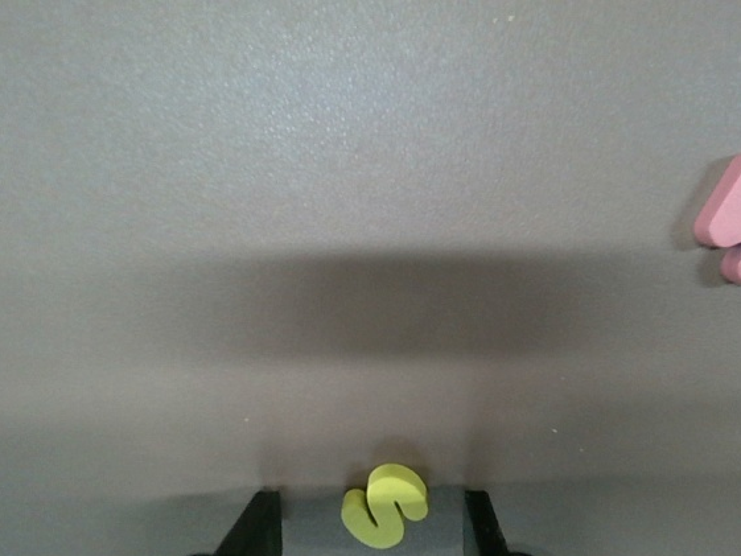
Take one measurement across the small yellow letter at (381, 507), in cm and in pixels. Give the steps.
Real size ≈ 2.6 cm
Edge pixels: (354, 536), (415, 474)
Size in pixels = √((415 − 354)² + (536 − 474)²) = 87 px
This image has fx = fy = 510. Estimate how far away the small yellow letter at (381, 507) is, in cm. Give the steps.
Depth = focal length × real size ÷ size in pixels = 510 × 2.6 ÷ 87 = 15.2 cm
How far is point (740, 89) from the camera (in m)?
0.130
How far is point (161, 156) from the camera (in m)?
0.130
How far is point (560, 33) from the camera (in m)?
0.126
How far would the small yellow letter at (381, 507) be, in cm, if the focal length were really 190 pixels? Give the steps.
Depth = focal length × real size ÷ size in pixels = 190 × 2.6 ÷ 87 = 5.7 cm
